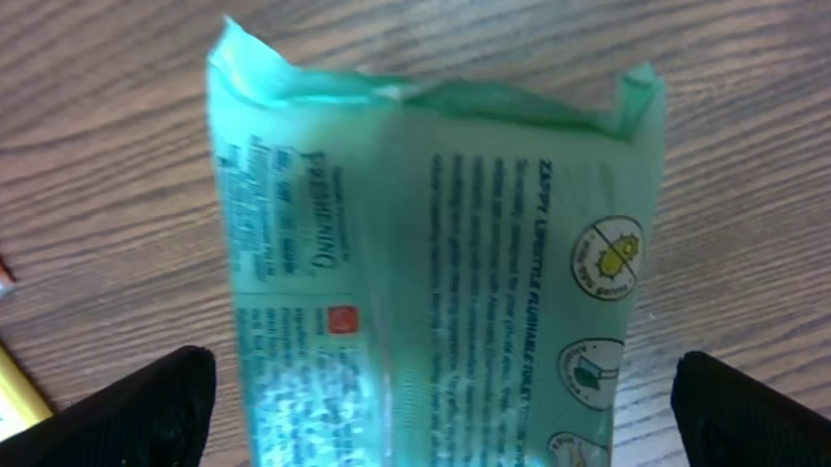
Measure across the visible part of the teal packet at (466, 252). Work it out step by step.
True span ≈ 6.6 cm
Edge pixels: (227, 242), (642, 260)
Apparent span = √((642 - 227)² + (260 - 242)²) = 415 px
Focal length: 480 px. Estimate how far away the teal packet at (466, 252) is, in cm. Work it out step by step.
Depth = focal length × true span / apparent span = 480 × 6.6 / 415 = 7.6 cm
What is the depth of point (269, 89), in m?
0.08
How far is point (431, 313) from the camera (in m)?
0.08
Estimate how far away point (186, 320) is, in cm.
20.7
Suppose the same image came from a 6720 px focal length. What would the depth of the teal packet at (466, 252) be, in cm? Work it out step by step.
Depth = focal length × true span / apparent span = 6720 × 6.6 / 415 = 106.9 cm
